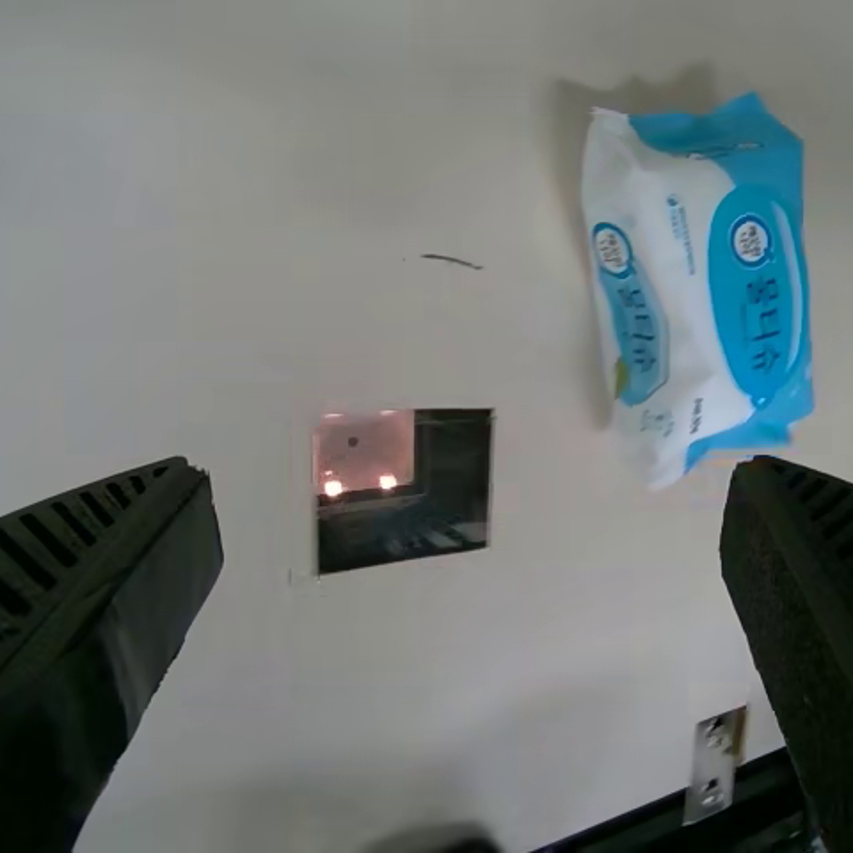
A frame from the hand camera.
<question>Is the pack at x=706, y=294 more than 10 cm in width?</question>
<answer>No</answer>
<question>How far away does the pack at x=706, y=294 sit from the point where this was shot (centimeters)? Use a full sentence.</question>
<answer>The distance from the camera to the pack at x=706, y=294 is 24.4 cm.</answer>
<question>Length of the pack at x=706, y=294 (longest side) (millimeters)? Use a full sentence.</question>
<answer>The overall length of the pack at x=706, y=294 works out to 130 mm.</answer>
